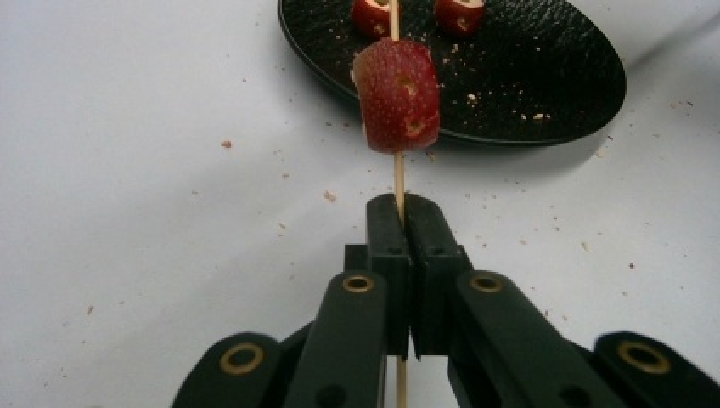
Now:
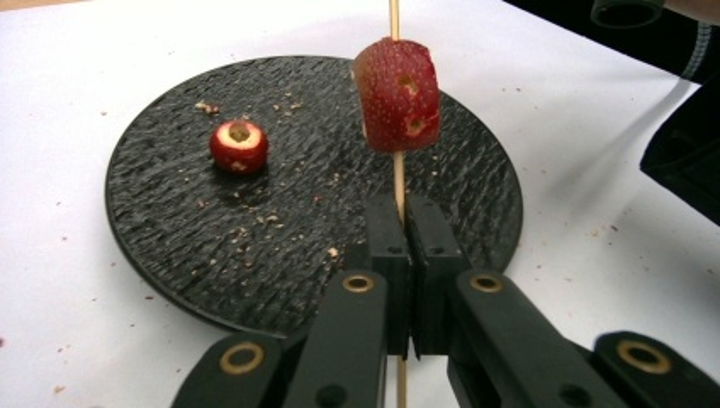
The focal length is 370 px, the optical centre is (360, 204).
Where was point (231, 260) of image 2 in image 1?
hidden
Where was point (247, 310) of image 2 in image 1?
hidden
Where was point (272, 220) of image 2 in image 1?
hidden
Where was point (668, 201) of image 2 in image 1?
out of view
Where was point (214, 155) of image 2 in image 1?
[359, 17]
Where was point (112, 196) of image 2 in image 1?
[293, 38]
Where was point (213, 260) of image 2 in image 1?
hidden
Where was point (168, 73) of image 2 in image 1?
out of view
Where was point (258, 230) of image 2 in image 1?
hidden
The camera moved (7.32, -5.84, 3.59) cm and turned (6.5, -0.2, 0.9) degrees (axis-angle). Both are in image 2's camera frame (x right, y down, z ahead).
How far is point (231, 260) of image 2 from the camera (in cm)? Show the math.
Same point in image 1: hidden, so can't triangulate
Estimated depth ≈ 15.5 cm
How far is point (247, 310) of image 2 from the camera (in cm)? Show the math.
Same point in image 1: hidden, so can't triangulate
Estimated depth ≈ 13.5 cm
